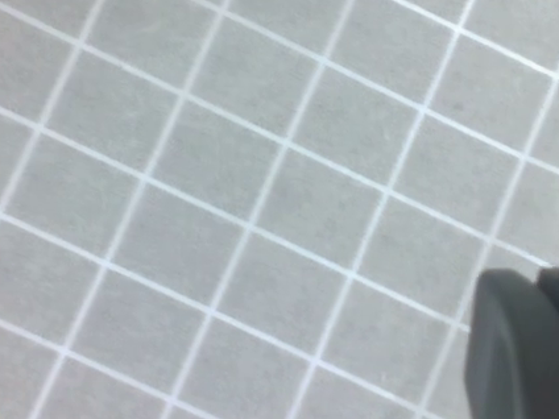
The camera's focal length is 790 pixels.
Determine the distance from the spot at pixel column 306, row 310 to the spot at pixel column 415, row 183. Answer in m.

Approximately 0.073 m.

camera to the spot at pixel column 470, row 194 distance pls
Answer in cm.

35.6 cm from the camera.

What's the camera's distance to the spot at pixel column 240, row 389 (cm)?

I'd estimate 33.5 cm.

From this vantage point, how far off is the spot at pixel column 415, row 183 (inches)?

13.8 in from the camera.

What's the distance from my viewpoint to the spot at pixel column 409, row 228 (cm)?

35.0 cm or so.

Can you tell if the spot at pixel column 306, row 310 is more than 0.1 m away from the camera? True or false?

True.

